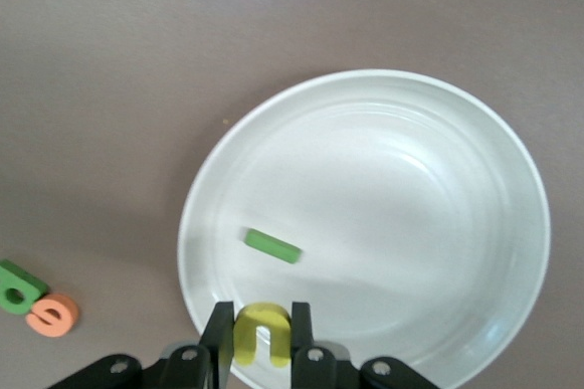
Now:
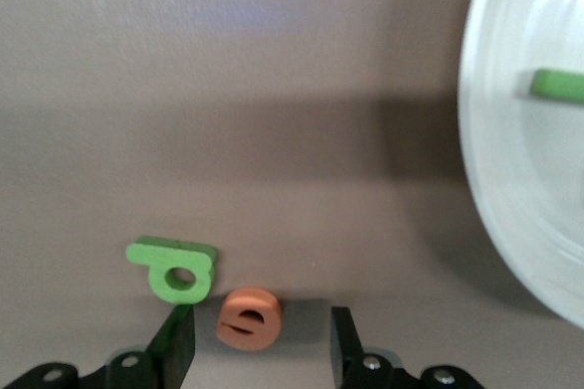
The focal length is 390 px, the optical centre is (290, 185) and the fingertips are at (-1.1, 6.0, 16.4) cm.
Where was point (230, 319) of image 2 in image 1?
[38, 311]
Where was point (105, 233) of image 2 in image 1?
out of view
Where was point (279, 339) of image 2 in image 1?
[68, 332]
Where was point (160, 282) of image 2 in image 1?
[1, 293]
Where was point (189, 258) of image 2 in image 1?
[26, 287]
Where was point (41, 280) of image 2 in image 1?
out of view
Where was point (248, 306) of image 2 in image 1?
[53, 306]
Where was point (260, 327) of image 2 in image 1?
[57, 322]
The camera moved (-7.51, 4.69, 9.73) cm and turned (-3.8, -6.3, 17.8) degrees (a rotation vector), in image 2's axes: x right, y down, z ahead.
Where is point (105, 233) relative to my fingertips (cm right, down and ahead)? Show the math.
Match in image 1: out of view, so can't triangulate
Estimated depth ≈ 15.1 cm
Right of the camera = (x - centre x) × depth / focal length = (105 - 290) × 15.1 / 390 = -7.2 cm
Down from the camera = (y - centre y) × depth / focal length = (233 - 185) × 15.1 / 390 = 1.9 cm
Offset = (right, down, depth) - fingertips = (-7.2, 1.9, 15.1) - (-1.1, 6.0, 16.4) = (-6.1, -4.1, -1.3) cm
Would the fingertips close on that exact spot? no
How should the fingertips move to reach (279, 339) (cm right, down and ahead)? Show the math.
Match in image 1: (68, 332)
Lens distortion: small
Corrected for the turn = (68, 332) rotated by (3.8, 6.3, -17.8) degrees = (172, 347)
Parallax in x = 172 - 279 = -107 px
Pixels from centre = 172 - 290 = -118 px
Depth = (focal length × move right - pixels from centre × move ahead) / parallax = (390 × (-7.51) - (-118) × 9.73) / (-107) = (-2928.9 - (-1148.14)) / (-107) = -1780.76 / (-107) = 16.6 cm
Right of the camera = (x - centre x) × depth / focal length = (279 - 290) × 16.6 / 390 = -0.5 cm
Down from the camera = (y - centre y) × depth / focal length = (339 - 185) × 16.6 / 390 = 6.6 cm
Offset = (right, down, depth) - fingertips = (-0.5, 6.6, 16.6) - (-1.1, 6.0, 16.4) = (0.6, 0.6, 0.2) cm
Would the fingertips close on that exact spot? yes
